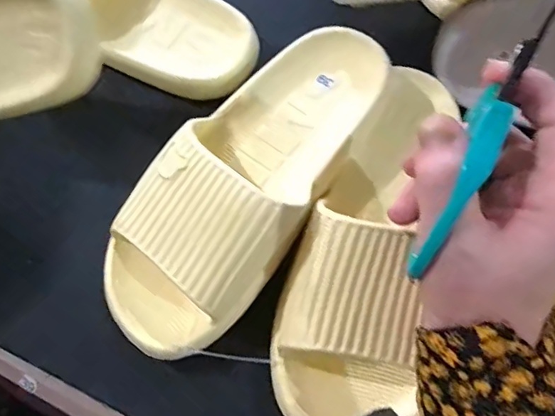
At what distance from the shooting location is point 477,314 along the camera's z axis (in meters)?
0.218

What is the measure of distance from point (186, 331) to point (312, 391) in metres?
0.078

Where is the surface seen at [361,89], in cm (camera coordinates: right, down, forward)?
(5.3, -7.9, 33.2)

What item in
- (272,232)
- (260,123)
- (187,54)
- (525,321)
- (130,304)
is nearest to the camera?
(525,321)

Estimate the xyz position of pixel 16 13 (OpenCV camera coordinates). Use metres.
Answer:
(-0.156, -0.116, 0.265)

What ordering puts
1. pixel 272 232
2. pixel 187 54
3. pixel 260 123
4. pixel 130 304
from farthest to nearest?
pixel 187 54 → pixel 260 123 → pixel 130 304 → pixel 272 232

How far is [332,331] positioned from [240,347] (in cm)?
6.0

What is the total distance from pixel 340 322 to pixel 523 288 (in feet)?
0.299

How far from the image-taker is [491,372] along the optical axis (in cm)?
22.4

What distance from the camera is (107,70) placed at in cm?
33.5

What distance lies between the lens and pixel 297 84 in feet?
1.111

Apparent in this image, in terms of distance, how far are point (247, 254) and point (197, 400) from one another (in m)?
0.102

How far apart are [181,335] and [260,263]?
0.064 metres

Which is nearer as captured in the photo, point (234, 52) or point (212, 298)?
point (212, 298)

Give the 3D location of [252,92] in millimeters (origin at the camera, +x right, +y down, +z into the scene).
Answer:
(-18, -79, 331)

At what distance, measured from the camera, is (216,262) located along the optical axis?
0.268 meters

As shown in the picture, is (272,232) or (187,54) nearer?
(272,232)

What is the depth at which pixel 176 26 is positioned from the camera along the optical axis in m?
0.376

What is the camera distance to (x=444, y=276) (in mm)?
221

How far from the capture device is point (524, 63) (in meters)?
0.206

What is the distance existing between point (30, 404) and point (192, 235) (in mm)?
150

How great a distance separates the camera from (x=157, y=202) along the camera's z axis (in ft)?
0.935

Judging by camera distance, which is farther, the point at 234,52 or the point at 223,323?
the point at 234,52
